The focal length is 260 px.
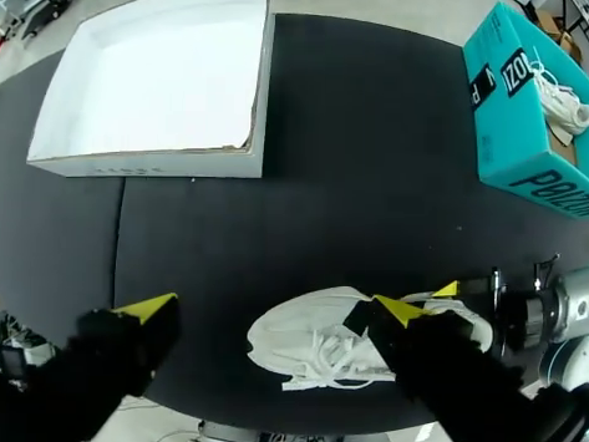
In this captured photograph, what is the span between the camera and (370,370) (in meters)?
0.241

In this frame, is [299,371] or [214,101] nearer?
[299,371]

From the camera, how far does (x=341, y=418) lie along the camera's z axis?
316mm

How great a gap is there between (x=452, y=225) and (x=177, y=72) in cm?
49.1

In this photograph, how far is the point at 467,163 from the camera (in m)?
0.345

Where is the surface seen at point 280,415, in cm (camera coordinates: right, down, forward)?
(-1.3, 29.3, 31.6)

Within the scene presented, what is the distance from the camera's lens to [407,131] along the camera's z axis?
347mm

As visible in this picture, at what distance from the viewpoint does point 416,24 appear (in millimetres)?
344

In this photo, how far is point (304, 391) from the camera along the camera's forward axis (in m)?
0.320

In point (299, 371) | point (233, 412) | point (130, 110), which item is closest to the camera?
point (299, 371)

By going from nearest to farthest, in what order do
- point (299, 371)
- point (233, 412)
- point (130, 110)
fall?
point (299, 371) < point (233, 412) < point (130, 110)

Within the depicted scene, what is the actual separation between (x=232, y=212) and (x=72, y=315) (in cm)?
36.2

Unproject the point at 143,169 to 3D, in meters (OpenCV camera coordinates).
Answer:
(-0.195, -0.065, 0.296)

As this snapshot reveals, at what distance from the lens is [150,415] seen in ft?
3.339

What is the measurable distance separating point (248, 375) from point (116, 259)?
26.0 cm

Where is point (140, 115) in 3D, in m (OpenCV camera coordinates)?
(-0.244, -0.168, 0.342)

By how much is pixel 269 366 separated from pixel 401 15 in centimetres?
57.9

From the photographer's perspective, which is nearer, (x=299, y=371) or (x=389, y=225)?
(x=299, y=371)

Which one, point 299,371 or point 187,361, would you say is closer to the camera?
point 299,371

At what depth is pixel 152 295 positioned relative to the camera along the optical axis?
327 millimetres

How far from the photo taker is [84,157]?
0.238m

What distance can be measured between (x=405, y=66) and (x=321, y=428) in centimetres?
59.6

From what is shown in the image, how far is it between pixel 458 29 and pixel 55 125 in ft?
2.478
